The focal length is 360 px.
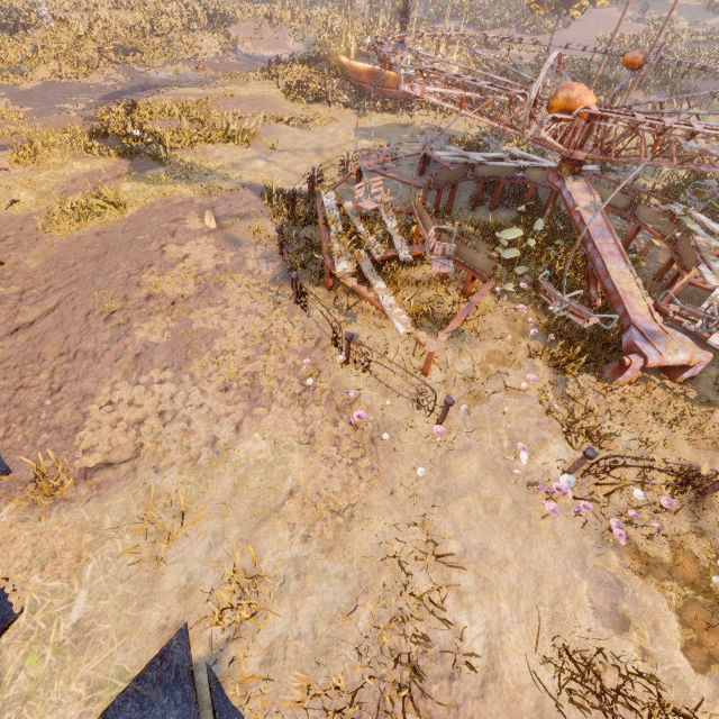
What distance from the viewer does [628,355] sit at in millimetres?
6477

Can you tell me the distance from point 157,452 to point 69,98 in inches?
901

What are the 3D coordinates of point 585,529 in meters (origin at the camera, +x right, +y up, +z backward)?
(3.09, -2.32, -4.91)

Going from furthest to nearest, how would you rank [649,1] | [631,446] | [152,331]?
[649,1] → [152,331] → [631,446]

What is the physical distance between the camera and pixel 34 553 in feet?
14.7

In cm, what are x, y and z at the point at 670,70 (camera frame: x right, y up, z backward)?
(1986, 1850, -2298)

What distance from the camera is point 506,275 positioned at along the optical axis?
29.9ft

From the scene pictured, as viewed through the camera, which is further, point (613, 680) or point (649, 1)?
point (649, 1)

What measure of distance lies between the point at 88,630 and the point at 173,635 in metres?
0.93

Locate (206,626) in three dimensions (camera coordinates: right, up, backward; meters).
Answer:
(-1.77, -3.07, -4.14)

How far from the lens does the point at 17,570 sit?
4309mm

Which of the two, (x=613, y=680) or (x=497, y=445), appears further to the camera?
(x=497, y=445)

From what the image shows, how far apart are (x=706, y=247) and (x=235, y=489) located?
12654 millimetres

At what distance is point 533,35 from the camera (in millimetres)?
35781

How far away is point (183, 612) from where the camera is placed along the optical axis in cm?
420

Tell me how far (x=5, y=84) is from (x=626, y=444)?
31.2 m

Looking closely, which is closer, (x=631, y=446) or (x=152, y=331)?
(x=631, y=446)

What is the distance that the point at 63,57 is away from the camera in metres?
21.7

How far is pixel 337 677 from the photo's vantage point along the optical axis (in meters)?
3.78

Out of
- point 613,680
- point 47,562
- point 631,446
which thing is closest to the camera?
point 613,680

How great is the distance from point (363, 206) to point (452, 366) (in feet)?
13.2

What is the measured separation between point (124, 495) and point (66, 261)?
22.0 feet

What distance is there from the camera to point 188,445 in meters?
5.28
